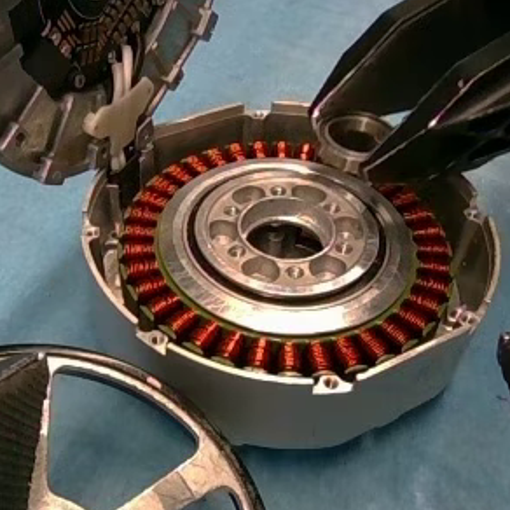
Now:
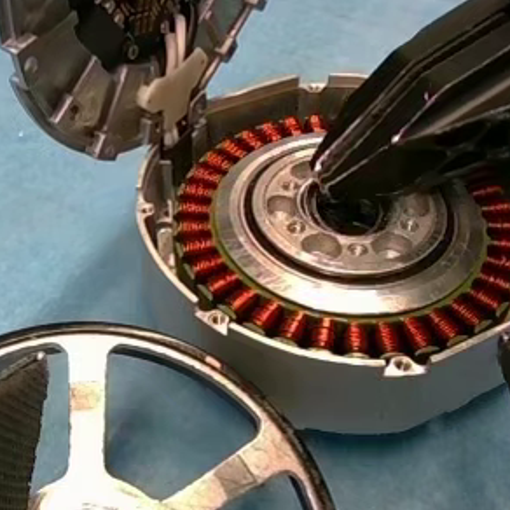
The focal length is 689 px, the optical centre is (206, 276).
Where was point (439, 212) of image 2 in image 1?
[372, 235]
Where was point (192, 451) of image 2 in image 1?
[134, 468]
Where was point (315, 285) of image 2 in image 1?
[252, 306]
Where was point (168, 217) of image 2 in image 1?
[115, 239]
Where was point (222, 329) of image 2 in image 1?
[161, 349]
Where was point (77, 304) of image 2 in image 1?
[25, 325]
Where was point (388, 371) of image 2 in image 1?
[317, 389]
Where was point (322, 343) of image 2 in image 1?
[257, 362]
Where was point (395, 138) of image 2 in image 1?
moved
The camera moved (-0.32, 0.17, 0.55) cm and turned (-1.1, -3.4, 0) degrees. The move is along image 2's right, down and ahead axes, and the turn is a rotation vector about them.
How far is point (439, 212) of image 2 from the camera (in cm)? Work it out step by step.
Match in image 1: (372, 235)
Lens distortion: small
Without the rotation = (372, 235) rotated by (1.1, 3.4, 0) degrees = (416, 221)
Parallax in x = 416 − 439 = -23 px
Pixels from centre = 416 − 206 = 210 px
Depth = (focal length × move right − pixels from centre × move ahead) / parallax = (689 × (-0.32) − 210 × 0.55) / (-23) = (-220.48 − 115.5) / (-23) = -335.98 / (-23) = 14.6 cm
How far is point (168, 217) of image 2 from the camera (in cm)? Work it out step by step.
Match in image 1: (115, 239)
Lens distortion: small
Without the rotation = (115, 239) rotated by (1.1, 3.4, 0) degrees = (156, 226)
Parallax in x = 156 − 168 = -12 px
Pixels from centre = 156 − 206 = -50 px
Depth = (focal length × move right − pixels from centre × move ahead) / parallax = (689 × (-0.32) − (-50) × 0.55) / (-12) = (-220.48 − (-27.5)) / (-12) = -192.98 / (-12) = 16.1 cm
